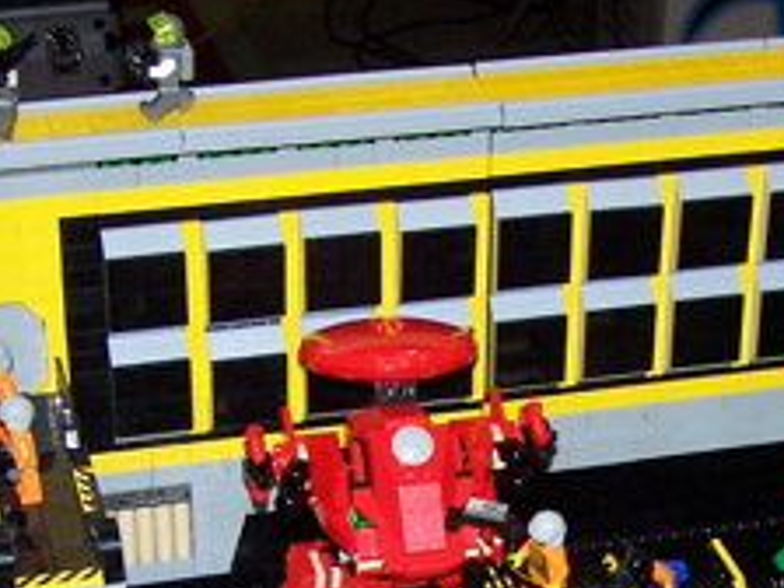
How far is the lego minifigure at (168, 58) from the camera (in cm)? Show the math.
Edge pixels: (164, 11), (164, 117)
Actual size ≈ 4.0 cm
Apparent size = 117 - 11 = 106 px
Focal length ≈ 2450 px
Distance from the camera = focal length * actual size / apparent size = 2450 * 4.0 / 106 = 92.5 cm
